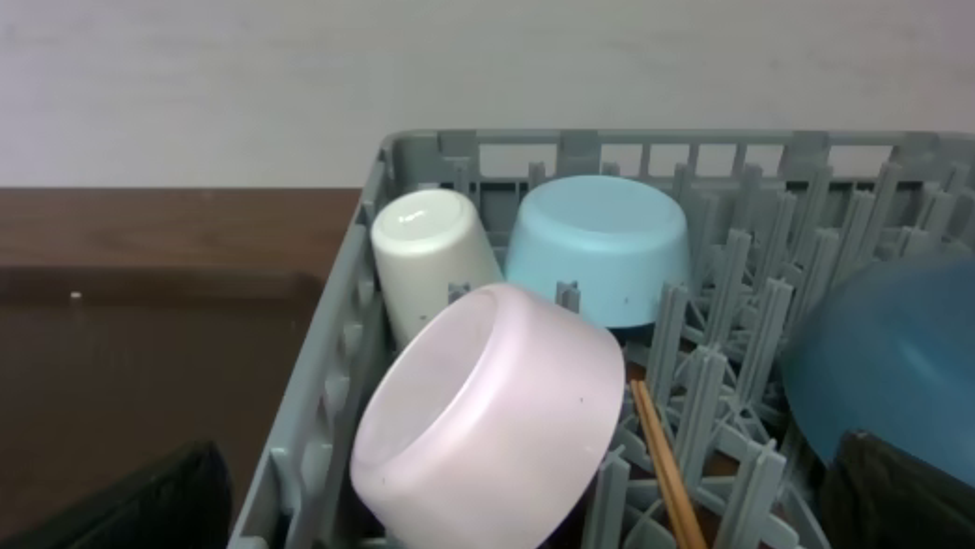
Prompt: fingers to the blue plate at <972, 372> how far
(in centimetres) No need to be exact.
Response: About 20 cm from the blue plate at <972, 372>.

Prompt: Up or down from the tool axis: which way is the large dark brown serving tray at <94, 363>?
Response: You'd move down.

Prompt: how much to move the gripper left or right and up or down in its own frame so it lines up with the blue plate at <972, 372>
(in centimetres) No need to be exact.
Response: You'd move 16 cm right and 5 cm down.

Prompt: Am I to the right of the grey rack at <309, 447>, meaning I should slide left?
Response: Yes.

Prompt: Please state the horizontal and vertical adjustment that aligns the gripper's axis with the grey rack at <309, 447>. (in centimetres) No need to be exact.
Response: It's 7 cm left and 7 cm down in the gripper's frame.

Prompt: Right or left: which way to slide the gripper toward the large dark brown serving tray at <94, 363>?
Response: The answer is left.

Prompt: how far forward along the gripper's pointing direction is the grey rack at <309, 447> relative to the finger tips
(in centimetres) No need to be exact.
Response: Close to 9 cm.

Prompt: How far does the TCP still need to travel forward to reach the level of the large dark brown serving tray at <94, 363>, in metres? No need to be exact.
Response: That'd be 0.24 m.

